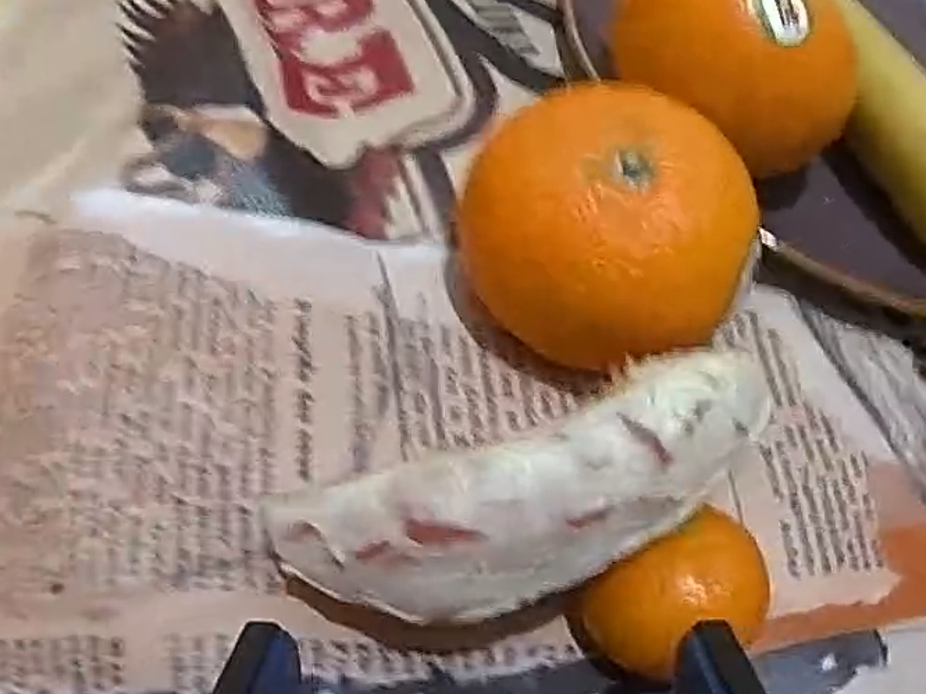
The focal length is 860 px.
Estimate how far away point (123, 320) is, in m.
0.161
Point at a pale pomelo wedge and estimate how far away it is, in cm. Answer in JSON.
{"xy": [519, 488], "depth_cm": 12.2}
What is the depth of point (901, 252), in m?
0.217
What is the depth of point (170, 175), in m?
0.178
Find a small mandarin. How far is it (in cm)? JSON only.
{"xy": [679, 593], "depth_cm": 13.7}
